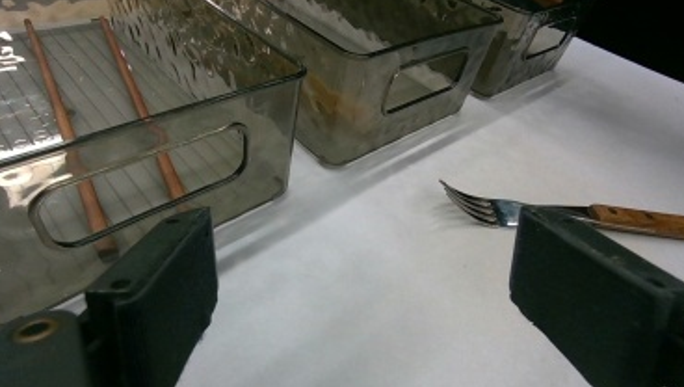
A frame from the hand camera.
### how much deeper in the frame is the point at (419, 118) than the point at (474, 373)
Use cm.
roughly 11.8cm

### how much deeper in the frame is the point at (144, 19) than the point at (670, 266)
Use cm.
roughly 4.7cm

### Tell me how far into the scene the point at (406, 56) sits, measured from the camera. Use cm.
roughly 22.9cm

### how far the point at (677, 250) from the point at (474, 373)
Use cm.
roughly 18.2cm

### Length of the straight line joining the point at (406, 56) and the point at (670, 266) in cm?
roughly 20.4cm

